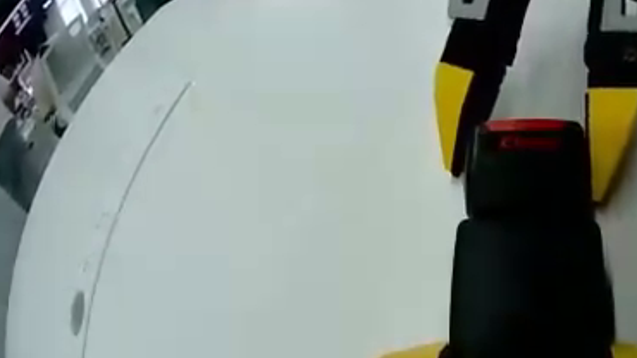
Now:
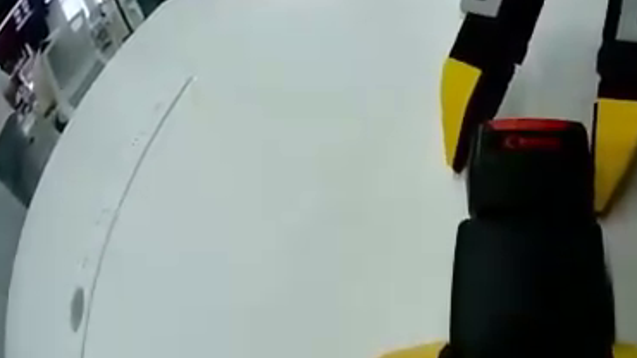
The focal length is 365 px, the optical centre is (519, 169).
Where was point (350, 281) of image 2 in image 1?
[348, 283]
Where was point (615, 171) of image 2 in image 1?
[609, 162]
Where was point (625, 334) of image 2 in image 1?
[625, 334]
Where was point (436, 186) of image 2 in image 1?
[434, 188]
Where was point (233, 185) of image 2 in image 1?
[231, 188]
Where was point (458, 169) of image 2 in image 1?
[456, 172]
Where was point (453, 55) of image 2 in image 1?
[444, 60]
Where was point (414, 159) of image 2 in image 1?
[410, 161]
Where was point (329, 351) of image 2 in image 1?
[328, 353]
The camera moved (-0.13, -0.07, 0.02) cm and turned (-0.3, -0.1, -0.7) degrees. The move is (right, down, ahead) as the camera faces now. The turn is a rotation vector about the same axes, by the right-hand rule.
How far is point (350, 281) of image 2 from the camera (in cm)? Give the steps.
Match in image 1: (348, 283)
Lens distortion: too large to triangulate
Depth by eye ≈ 13.7 cm
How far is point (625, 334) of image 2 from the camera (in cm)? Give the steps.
Match in image 1: (625, 334)
Lens distortion: too large to triangulate
Depth by eye ≈ 12.6 cm
